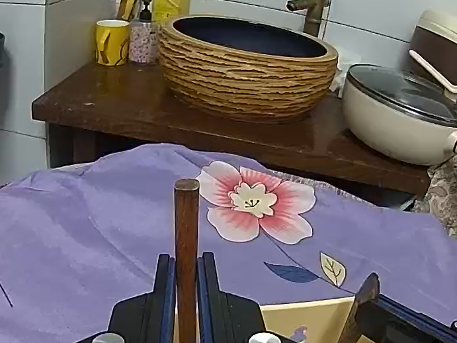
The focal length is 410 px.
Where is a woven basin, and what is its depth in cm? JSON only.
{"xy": [227, 66], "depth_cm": 69.1}
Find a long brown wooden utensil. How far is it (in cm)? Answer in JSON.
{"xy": [348, 338], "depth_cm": 19.6}
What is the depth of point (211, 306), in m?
0.092
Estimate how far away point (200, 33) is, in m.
0.938
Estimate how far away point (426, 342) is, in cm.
13.4
